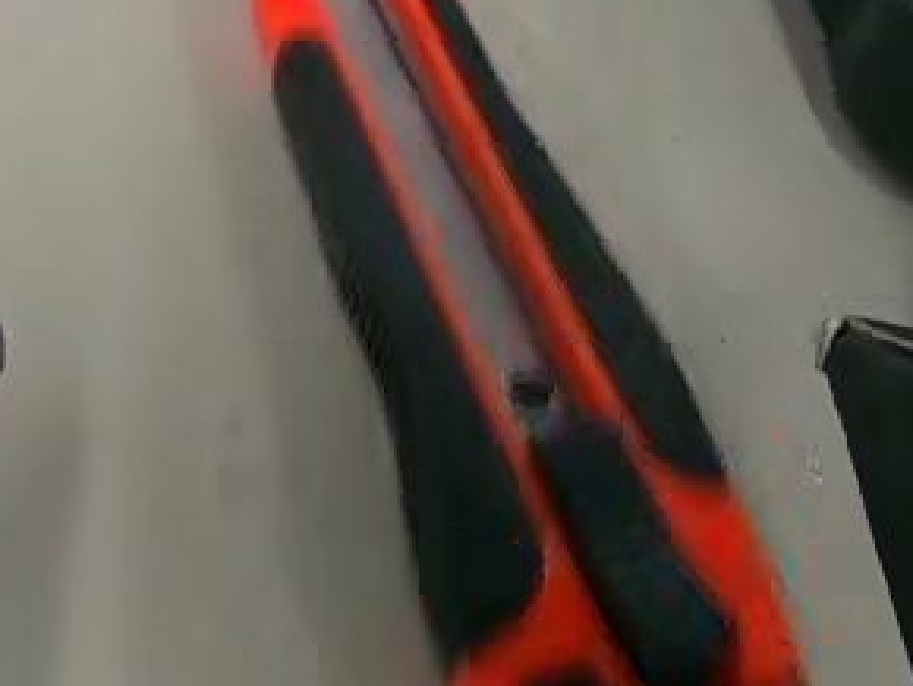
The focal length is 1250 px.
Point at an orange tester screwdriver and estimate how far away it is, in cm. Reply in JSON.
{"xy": [593, 574], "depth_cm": 13.2}
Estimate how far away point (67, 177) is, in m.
0.166
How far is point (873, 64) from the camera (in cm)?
17.7
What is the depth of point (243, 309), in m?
0.158
